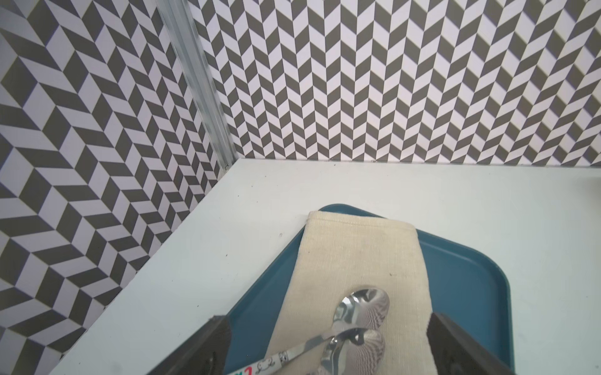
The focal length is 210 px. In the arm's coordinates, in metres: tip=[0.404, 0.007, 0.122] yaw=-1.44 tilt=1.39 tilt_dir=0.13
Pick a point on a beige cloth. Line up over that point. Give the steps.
Beige cloth: pixel (357, 253)
Where the gripper would land: below the image
Gap right in the image ≈ 0.046 m
Gap up in the image ≈ 0.106 m
Image right, in the arm's axes = (cos(yaw), sin(yaw)) = (cos(-1.44), sin(-1.44)) = (0.130, -0.991)
Image up, in the arm's axes = (-sin(yaw), cos(yaw)) = (0.991, 0.130)
Move = gap right × image right + gap up × image up = 0.046 × (0.130, -0.991) + 0.106 × (0.991, 0.130) = (0.111, -0.032) m
New position = tip + move = (0.404, 0.007) + (0.111, -0.032) = (0.515, -0.025) m
Length of the move = √(0.111² + (-0.032)²) = 0.116 m
Lined up already (within 0.02 m)? 0.116 ≥ 0.02, so no
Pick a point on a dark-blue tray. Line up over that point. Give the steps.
Dark-blue tray: pixel (471, 285)
Where the gripper would land: below the image
Gap right in the image ≈ 0.159 m
Gap up in the image ≈ 0.075 m
Image right, in the arm's axes = (cos(yaw), sin(yaw)) = (cos(-1.44), sin(-1.44)) = (0.130, -0.991)
Image up, in the arm's axes = (-sin(yaw), cos(yaw)) = (0.991, 0.130)
Move = gap right × image right + gap up × image up = 0.159 × (0.130, -0.991) + 0.075 × (0.991, 0.130) = (0.095, -0.148) m
New position = tip + move = (0.404, 0.007) + (0.095, -0.148) = (0.499, -0.141) m
Length of the move = √(0.095² + (-0.148)²) = 0.176 m
Lined up already (within 0.02 m)? 0.176 ≥ 0.02, so no
